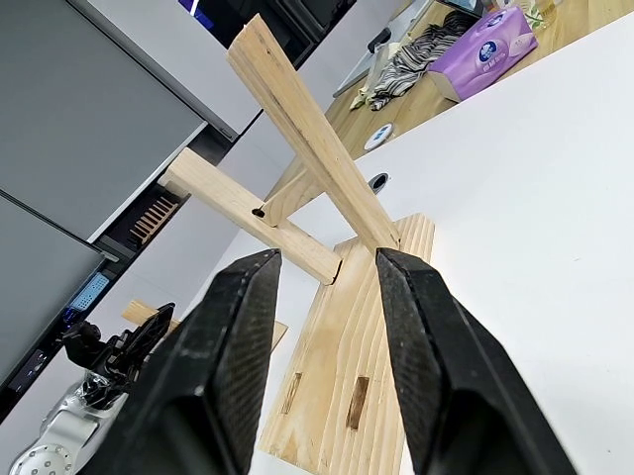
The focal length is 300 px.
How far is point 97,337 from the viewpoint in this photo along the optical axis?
0.363 m

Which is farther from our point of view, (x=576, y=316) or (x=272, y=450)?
(x=272, y=450)

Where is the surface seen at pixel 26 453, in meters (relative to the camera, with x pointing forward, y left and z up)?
(0.336, 0.343, -0.240)

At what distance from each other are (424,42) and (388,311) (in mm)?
868

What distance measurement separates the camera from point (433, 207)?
32.9 cm

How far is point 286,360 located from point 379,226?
0.658 ft

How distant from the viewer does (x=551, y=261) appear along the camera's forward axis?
0.662ft

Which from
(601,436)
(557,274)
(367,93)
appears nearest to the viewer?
(601,436)

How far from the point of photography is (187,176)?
313 millimetres

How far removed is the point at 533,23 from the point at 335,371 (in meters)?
0.558

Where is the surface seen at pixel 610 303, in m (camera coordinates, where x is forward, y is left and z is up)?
(0.164, -0.158, -0.032)

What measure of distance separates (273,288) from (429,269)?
45 millimetres

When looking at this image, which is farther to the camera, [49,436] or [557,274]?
[49,436]

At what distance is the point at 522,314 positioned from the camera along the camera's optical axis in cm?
19.5

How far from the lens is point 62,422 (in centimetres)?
35.4

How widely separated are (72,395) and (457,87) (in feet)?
2.156

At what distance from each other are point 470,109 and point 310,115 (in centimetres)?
29.4

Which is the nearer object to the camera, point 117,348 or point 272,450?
point 272,450

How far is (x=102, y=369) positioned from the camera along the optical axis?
355 mm

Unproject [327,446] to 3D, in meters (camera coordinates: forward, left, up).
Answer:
(0.213, -0.003, -0.143)

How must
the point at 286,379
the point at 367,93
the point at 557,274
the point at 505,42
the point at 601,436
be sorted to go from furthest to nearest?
the point at 367,93 → the point at 505,42 → the point at 286,379 → the point at 557,274 → the point at 601,436

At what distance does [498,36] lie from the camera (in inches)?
16.18

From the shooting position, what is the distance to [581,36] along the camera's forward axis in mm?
351
